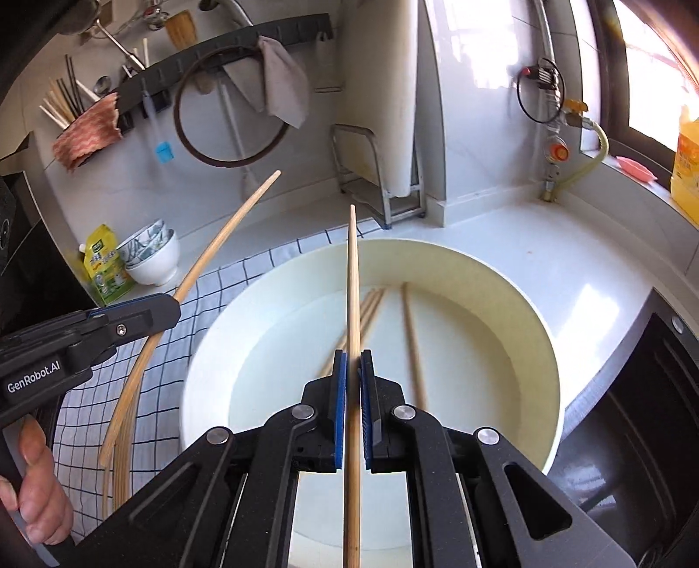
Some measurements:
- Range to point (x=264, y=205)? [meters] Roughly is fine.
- 0.55 m.
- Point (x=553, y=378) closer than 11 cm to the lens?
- No.
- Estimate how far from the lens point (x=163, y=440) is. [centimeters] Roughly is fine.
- 22 cm.
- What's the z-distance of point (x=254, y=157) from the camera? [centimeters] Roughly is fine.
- 43 cm.
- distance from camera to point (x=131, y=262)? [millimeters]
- 384 mm.
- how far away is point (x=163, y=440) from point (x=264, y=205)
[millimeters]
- 500 mm.
